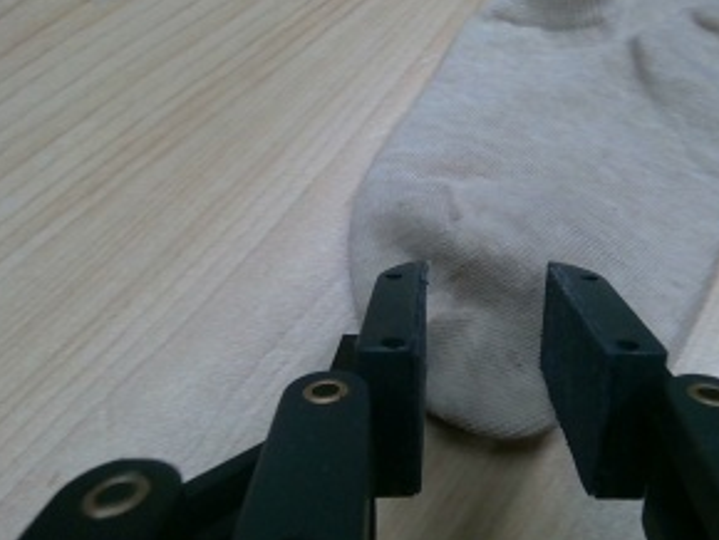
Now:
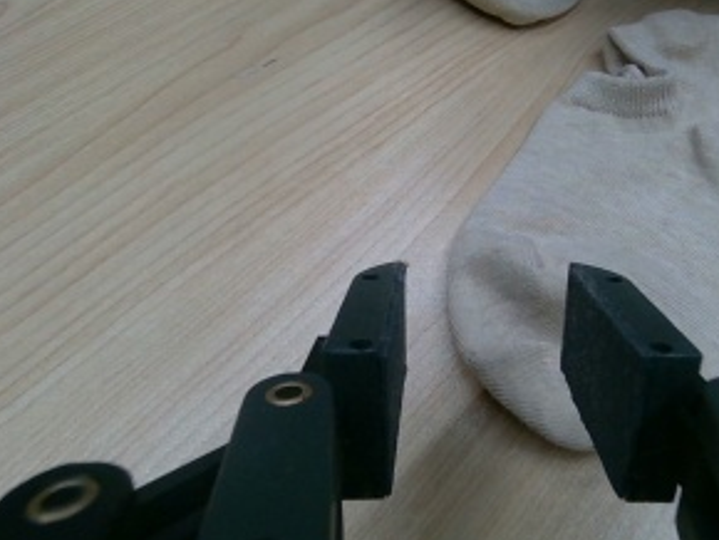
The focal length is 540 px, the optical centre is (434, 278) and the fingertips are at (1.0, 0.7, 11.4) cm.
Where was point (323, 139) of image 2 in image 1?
[198, 73]
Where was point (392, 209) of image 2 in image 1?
[279, 155]
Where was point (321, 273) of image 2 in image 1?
[195, 235]
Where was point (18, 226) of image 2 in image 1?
out of view
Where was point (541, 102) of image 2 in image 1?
[458, 18]
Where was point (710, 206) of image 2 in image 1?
[655, 130]
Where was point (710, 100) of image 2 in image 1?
[653, 3]
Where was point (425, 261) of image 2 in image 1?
[319, 218]
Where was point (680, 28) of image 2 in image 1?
out of view
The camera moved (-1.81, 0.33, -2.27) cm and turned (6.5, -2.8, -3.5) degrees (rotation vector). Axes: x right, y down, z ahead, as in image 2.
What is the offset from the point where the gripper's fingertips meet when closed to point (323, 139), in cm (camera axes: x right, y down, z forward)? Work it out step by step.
In image 1: (198, 73)
Lens distortion: small
With the camera's turn undone = (198, 73) rotated by (-6.5, 2.8, 3.5) degrees = (247, 131)
Shift in x = 247 - 323 = -76 px
Pixels from centre = 247 - 434 = -187 px
Depth = (focal length * move right - pixels from centre * move ahead) / shift = (540 * (-1.81) - (-187) * (-2.27)) / (-76) = (-977.4 - 424.49) / (-76) = -1401.89 / (-76) = 18.4 cm
Right of the camera = (x - centre x) * depth / focal length = (323 - 434) * 18.4 / 540 = -3.8 cm
Down from the camera = (y - centre y) * depth / focal length = (139 - 278) * 18.4 / 540 = -4.7 cm
From the fingertips = (right, down, depth) - fingertips = (-3.8, -4.7, 18.4) - (1.0, 0.7, 11.4) = (-4.8, -5.4, 7.0) cm
Between the fingers? no
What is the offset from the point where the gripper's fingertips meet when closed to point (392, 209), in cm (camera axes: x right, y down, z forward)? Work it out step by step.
In image 1: (279, 155)
Lens distortion: small
With the camera's turn undone = (279, 155) rotated by (-6.5, 2.8, 3.5) degrees = (316, 211)
Shift in x = 316 - 392 = -76 px
Pixels from centre = 316 - 434 = -118 px
Depth = (focal length * move right - pixels from centre * move ahead) / shift = (540 * (-1.81) - (-118) * (-2.27)) / (-76) = (-977.4 - 267.86) / (-76) = -1245.26 / (-76) = 16.4 cm
Right of the camera = (x - centre x) * depth / focal length = (392 - 434) * 16.4 / 540 = -1.3 cm
Down from the camera = (y - centre y) * depth / focal length = (209 - 278) * 16.4 / 540 = -2.1 cm
From the fingertips = (right, down, depth) - fingertips = (-1.3, -2.1, 16.4) - (1.0, 0.7, 11.4) = (-2.3, -2.8, 5.0) cm
Between the fingers? no
